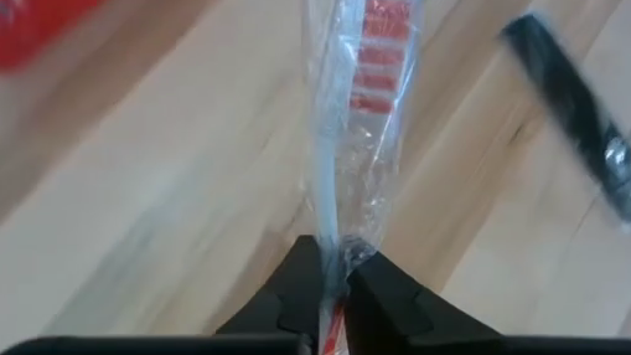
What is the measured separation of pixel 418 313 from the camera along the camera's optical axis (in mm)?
64

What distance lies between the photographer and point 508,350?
0.035 m

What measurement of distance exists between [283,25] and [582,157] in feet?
0.584

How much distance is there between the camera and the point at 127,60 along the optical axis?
0.634 ft

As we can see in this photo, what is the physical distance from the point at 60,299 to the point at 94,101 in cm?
9.2

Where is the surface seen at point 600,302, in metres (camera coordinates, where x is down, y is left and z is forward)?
(0.064, -0.147, 0.211)

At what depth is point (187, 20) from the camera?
0.666 ft

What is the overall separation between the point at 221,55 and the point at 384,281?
161 mm

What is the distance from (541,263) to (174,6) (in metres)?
0.230

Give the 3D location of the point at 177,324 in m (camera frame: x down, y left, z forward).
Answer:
(0.065, 0.061, 0.173)

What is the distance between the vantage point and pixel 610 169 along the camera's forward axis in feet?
0.745

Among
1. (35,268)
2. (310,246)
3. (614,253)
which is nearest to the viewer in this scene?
(310,246)

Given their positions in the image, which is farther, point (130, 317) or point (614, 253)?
point (614, 253)

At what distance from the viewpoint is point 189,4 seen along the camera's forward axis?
205 mm

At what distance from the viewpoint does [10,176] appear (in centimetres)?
17.3

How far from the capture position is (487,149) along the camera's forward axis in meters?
0.218

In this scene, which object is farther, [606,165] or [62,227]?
[606,165]

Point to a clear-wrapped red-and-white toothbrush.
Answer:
(360, 93)
